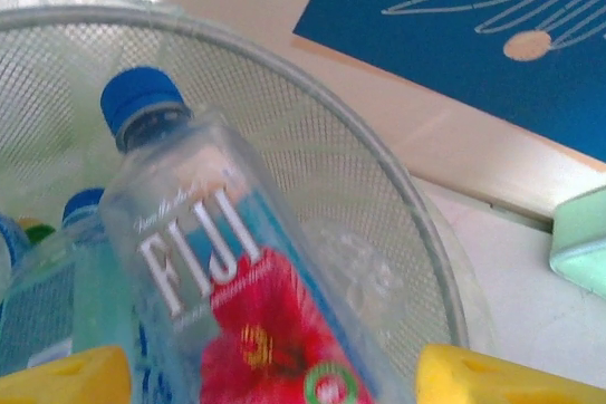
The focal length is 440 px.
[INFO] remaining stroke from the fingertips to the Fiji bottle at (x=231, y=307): 2.5 centimeters
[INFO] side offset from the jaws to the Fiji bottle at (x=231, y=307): Left: 1.1 centimeters
